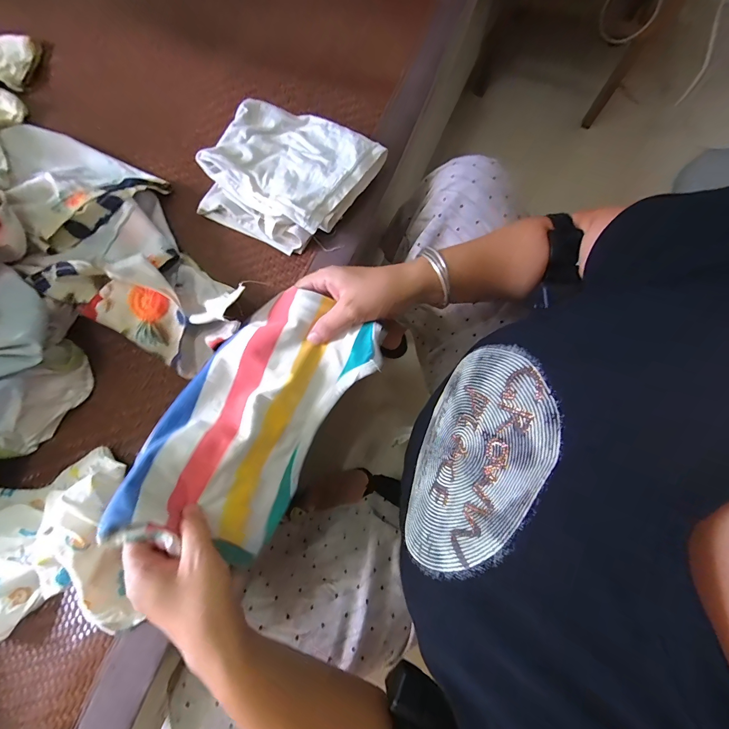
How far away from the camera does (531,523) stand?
0.650ft

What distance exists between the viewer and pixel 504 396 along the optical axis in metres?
0.250

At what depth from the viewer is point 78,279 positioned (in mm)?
376

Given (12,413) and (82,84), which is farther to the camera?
(82,84)

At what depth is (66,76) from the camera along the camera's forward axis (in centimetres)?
53.4

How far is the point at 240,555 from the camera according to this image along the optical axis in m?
0.316

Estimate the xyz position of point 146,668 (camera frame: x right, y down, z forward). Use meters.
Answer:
(-0.197, 0.275, 0.318)

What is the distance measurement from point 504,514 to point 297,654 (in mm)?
226

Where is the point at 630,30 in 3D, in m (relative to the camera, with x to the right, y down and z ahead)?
(0.671, -0.843, 0.884)

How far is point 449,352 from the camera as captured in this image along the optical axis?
50.0 cm

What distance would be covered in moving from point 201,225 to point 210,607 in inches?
17.07

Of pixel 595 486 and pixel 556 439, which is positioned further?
pixel 595 486

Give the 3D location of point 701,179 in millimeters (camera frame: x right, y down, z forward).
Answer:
(972, -535, 1012)

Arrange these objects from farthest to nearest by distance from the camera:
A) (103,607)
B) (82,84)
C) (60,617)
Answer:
(82,84)
(60,617)
(103,607)

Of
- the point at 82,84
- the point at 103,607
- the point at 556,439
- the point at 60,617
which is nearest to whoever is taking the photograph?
the point at 556,439

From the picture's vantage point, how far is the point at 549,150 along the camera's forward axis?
4.823ft

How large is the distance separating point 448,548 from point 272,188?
0.411 meters

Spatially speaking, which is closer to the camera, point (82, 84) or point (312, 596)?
point (312, 596)

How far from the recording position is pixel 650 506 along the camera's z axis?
346 millimetres

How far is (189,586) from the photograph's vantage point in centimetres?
25.9

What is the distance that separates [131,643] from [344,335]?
1.129ft

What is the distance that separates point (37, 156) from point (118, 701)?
63.3cm

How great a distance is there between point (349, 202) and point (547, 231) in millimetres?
229
